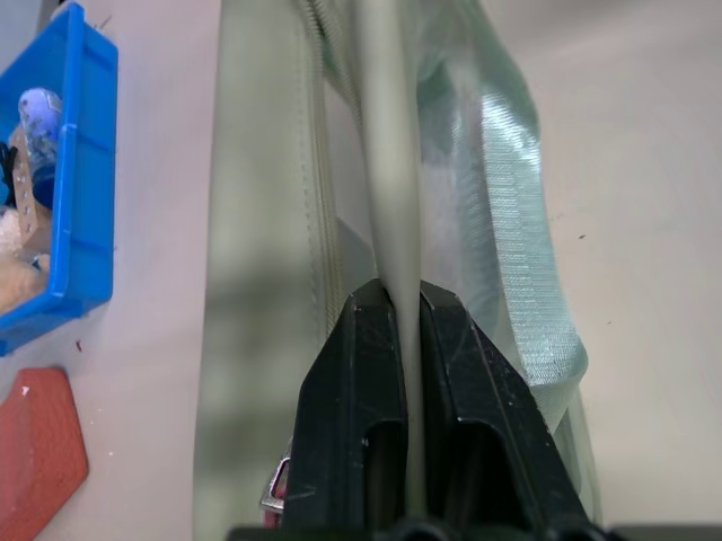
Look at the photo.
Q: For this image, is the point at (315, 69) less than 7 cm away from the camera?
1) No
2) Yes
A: 1
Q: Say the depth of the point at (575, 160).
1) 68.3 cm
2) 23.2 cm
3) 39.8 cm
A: 2
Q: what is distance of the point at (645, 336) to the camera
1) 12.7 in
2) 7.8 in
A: 2
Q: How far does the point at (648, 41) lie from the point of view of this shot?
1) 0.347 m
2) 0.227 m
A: 2
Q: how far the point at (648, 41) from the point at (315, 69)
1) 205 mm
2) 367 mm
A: 1
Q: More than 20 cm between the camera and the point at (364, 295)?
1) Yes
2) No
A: 2
